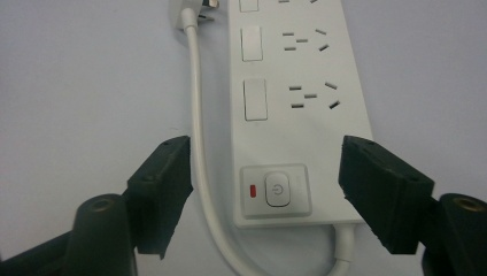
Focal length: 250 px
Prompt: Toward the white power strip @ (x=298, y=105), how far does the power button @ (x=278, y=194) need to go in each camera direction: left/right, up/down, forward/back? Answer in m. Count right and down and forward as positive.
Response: [0.015, -0.052, 0.020]

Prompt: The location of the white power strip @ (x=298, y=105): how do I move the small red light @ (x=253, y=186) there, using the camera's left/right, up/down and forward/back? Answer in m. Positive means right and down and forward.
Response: [0.029, -0.048, 0.018]

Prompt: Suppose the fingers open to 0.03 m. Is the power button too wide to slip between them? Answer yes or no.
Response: no

